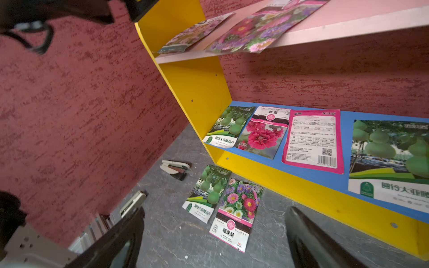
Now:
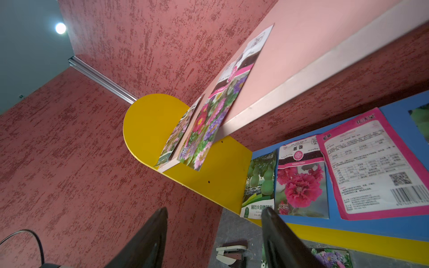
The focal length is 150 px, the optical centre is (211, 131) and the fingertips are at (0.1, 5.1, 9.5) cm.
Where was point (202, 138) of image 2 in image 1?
[256, 36]
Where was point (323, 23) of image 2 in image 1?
out of view
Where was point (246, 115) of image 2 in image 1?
[314, 33]
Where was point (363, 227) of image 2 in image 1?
[291, 169]
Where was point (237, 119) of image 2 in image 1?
[302, 34]
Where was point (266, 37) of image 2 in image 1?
out of view
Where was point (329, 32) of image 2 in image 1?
out of view
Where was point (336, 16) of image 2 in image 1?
out of view
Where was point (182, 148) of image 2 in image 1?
[213, 42]
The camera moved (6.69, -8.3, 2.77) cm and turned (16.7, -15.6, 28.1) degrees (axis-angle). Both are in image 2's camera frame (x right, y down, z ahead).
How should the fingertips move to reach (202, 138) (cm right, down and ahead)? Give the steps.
In image 1: (256, 36)
Lens distortion: small, but non-square pixels can throw off triangulation
Depth ≈ 16.0 cm
Right of the camera = (x - centre x) * depth / focal length = (202 - 211) * 16.0 / 150 = -1.0 cm
Down from the camera = (y - centre y) * depth / focal length = (138 - 131) * 16.0 / 150 = 0.7 cm
Offset = (right, down, depth) - fingertips = (-1.0, 0.7, 16.0) - (0.1, 5.1, 9.5) = (-1.1, -4.4, 6.5) cm
Between the fingers? no
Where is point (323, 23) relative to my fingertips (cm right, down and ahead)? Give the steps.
In image 1: out of view, so can't triangulate
Depth ≈ 8.6 cm
Right of the camera ≈ 6.4 cm
Down from the camera ≈ -5.8 cm
Offset = (right, down, depth) - fingertips = (6.4, -5.8, 8.6) - (0.1, 5.1, 9.5) = (6.3, -10.9, -0.9) cm
Between the fingers? no
